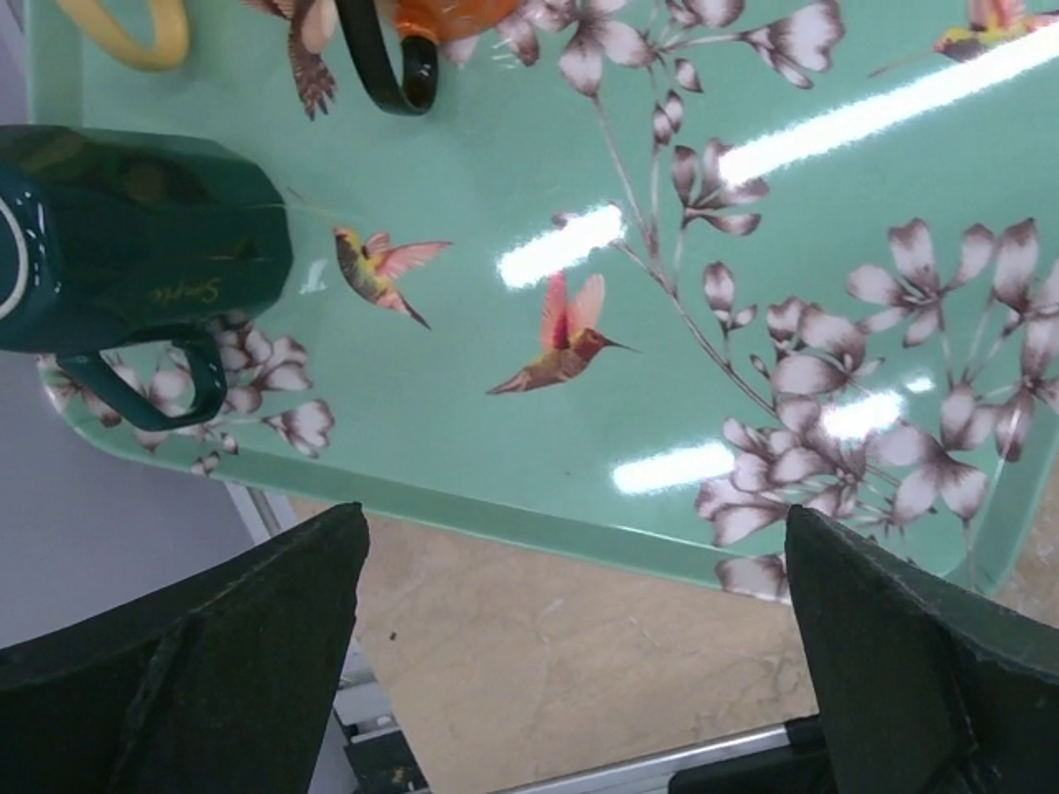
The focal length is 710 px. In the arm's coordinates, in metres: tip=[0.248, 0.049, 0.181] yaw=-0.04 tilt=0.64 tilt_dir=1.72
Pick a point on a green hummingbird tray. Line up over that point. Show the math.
Green hummingbird tray: at (702, 282)
Where the gripper would land: (643, 379)
Offset right in the picture ≈ 0.023 m
Offset up in the picture ≈ 0.043 m
Picture right, in the arm's axes = (cos(yaw), sin(yaw)) = (cos(-0.04), sin(-0.04)) = (0.999, -0.040)
Picture up, in the arm's axes = (-sin(yaw), cos(yaw)) = (0.040, 0.999)
Move = offset right × picture right + offset up × picture up = 0.023 × (0.999, -0.040) + 0.043 × (0.040, 0.999) = (0.025, 0.042) m
Goal = tip + move = (0.248, 0.049) + (0.025, 0.042) = (0.273, 0.091) m
Distance to move = √(0.025² + 0.042²) = 0.049 m
Already lined up (within 0.02 m)? 0.049 ≥ 0.02, so no
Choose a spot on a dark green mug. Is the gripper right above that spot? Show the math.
Dark green mug: at (93, 239)
Where the gripper would land: (643, 379)
Offset right in the picture ≈ -0.165 m
Offset up in the picture ≈ 0.057 m
Picture right, in the arm's axes = (cos(yaw), sin(yaw)) = (cos(-0.04), sin(-0.04)) = (0.999, -0.040)
Picture up, in the arm's axes = (-sin(yaw), cos(yaw)) = (0.040, 0.999)
Move = offset right × picture right + offset up × picture up = -0.165 × (0.999, -0.040) + 0.057 × (0.040, 0.999) = (-0.163, 0.064) m
Goal = tip + move = (0.248, 0.049) + (-0.163, 0.064) = (0.085, 0.113) m
Distance to move = √((-0.163)² + 0.064²) = 0.175 m
Lined up (within 0.02 m)? 0.175 ≥ 0.02, so no
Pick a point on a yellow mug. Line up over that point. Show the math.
Yellow mug: at (151, 58)
Where the gripper would land: (643, 379)
Offset right in the picture ≈ -0.188 m
Offset up in the picture ≈ 0.125 m
Picture right, in the arm's axes = (cos(yaw), sin(yaw)) = (cos(-0.04), sin(-0.04)) = (0.999, -0.040)
Picture up, in the arm's axes = (-sin(yaw), cos(yaw)) = (0.040, 0.999)
Move = offset right × picture right + offset up × picture up = -0.188 × (0.999, -0.040) + 0.125 × (0.040, 0.999) = (-0.183, 0.132) m
Goal = tip + move = (0.248, 0.049) + (-0.183, 0.132) = (0.065, 0.181) m
Distance to move = √((-0.183)² + 0.132²) = 0.226 m
Already lined up (within 0.02 m)? 0.226 ≥ 0.02, so no
